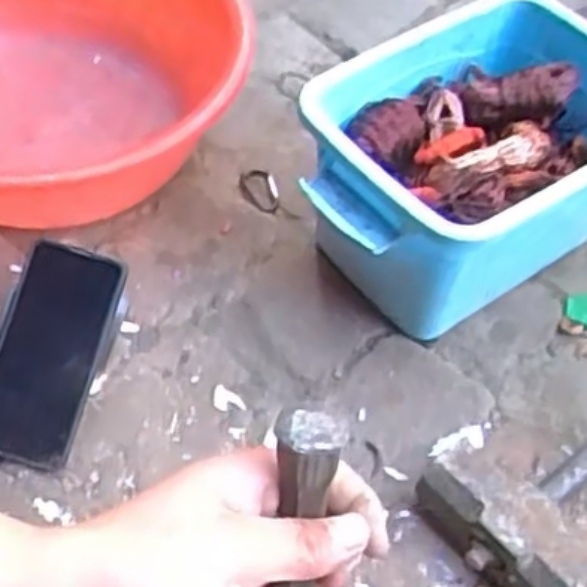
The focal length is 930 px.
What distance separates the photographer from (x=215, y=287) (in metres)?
0.78

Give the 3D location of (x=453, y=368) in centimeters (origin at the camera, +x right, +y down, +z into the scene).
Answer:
(12.6, 5.9, 73.2)

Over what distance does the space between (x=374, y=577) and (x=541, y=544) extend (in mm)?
112

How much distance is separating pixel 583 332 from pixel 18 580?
57.4cm

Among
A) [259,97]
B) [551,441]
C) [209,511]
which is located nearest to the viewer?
[209,511]

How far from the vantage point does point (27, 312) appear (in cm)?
69.2

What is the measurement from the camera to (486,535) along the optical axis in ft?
1.97

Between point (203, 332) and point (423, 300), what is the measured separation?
0.18 meters

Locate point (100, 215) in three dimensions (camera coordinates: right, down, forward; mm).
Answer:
(-167, -67, 797)

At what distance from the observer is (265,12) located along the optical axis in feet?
3.26

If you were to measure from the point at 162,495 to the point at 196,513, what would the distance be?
13 millimetres

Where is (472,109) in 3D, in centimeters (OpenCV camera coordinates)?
(14.3, -14.7, 75.0)

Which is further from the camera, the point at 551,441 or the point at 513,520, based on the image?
the point at 551,441

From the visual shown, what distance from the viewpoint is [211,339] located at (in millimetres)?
754

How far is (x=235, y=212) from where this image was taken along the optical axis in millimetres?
825

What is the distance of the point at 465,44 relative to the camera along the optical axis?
778mm

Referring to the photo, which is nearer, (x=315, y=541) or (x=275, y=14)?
(x=315, y=541)

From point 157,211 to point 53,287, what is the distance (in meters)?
0.17

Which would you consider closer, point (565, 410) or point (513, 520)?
point (513, 520)

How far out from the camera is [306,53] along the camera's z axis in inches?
37.51

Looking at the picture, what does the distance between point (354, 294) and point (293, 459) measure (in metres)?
0.47

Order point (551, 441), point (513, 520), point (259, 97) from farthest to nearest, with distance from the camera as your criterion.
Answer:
1. point (259, 97)
2. point (551, 441)
3. point (513, 520)

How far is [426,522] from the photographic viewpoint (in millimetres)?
645
